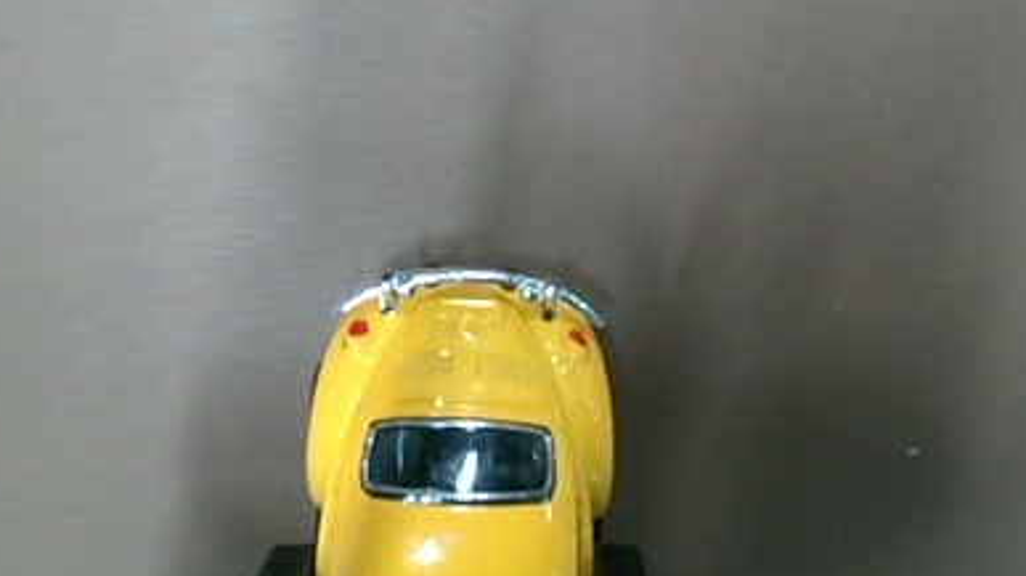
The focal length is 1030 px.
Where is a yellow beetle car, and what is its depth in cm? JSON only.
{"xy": [459, 423], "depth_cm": 14.2}
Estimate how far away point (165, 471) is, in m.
0.17
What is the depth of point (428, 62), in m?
0.17
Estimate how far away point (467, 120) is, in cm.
17.1
